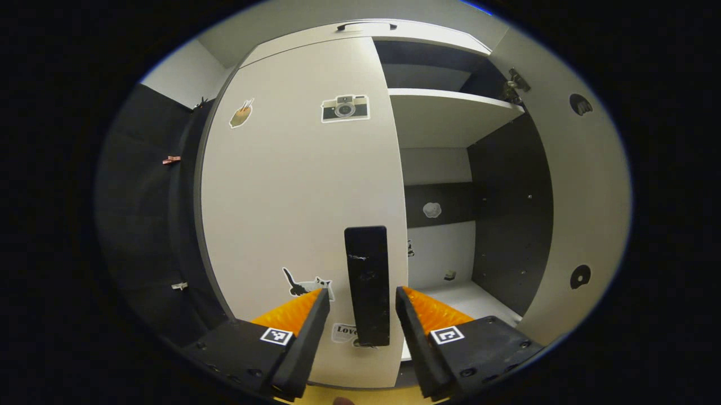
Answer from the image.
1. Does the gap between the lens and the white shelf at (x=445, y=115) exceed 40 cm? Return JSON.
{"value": false}
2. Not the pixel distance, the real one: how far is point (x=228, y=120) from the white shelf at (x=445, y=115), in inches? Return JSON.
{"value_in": 13.5}
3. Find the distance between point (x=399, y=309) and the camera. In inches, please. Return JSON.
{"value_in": 4.9}
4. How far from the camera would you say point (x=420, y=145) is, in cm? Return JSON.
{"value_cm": 41.8}
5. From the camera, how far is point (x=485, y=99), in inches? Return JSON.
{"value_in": 7.3}
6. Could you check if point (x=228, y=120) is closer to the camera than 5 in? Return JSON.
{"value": false}
